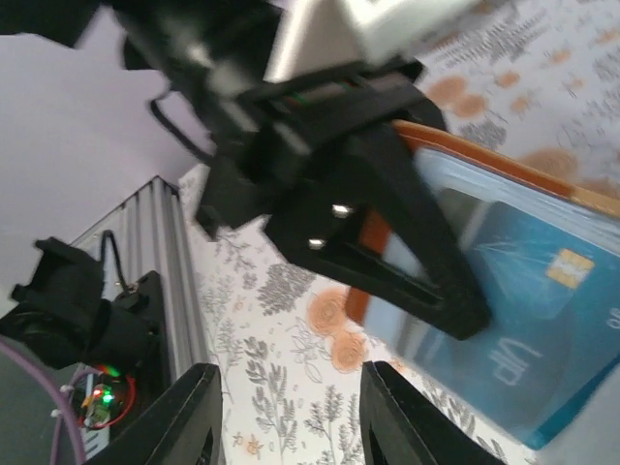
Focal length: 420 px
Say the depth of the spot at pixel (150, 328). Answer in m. 0.414
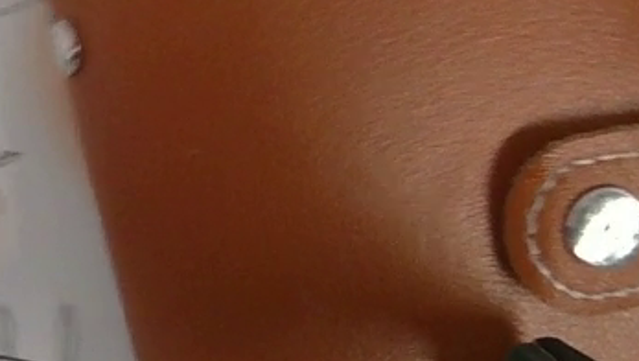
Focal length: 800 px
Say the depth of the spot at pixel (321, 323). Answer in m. 0.097
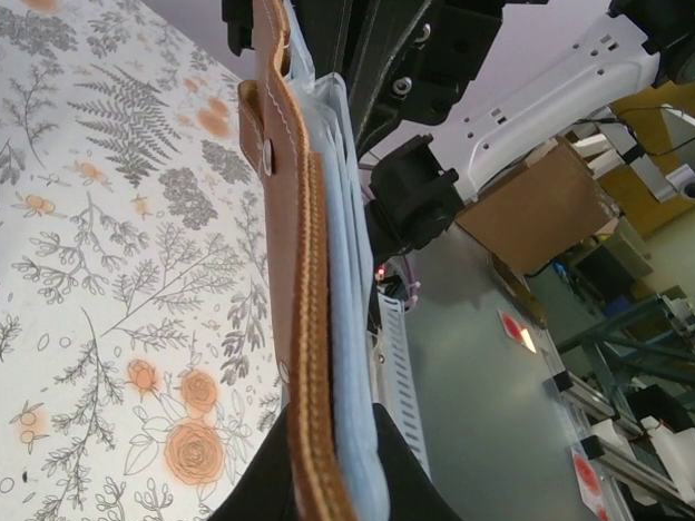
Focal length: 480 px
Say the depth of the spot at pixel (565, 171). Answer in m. 0.861
